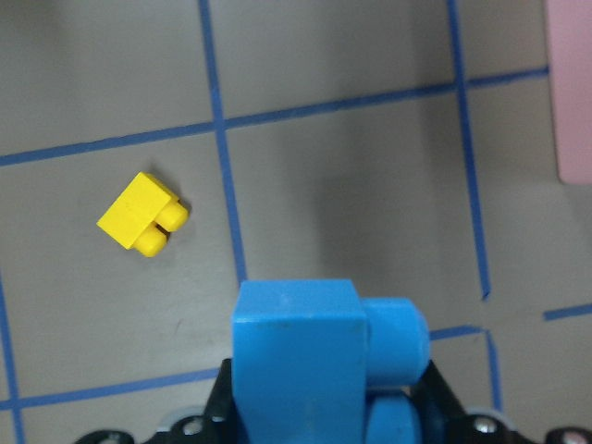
**Question:** I want to know how far the point at x=351, y=339 is from the point at x=552, y=138. Answer in cm.
**Answer:** Somewhere around 40.8 cm.

**Question:** The point at x=552, y=138 — depth (cm)?
**Answer:** I'd estimate 42.6 cm.

**Question:** Distance between the point at x=361, y=364 and the point at x=561, y=33 please
Answer in cm.
**Answer:** Close to 41.9 cm.

**Question:** Relative to the camera, is the point at x=194, y=50 farther off than the point at x=361, y=364?
**Answer:** yep

**Question:** between the point at x=143, y=277 and the point at x=351, y=339 which is further from camera
**Answer:** the point at x=143, y=277

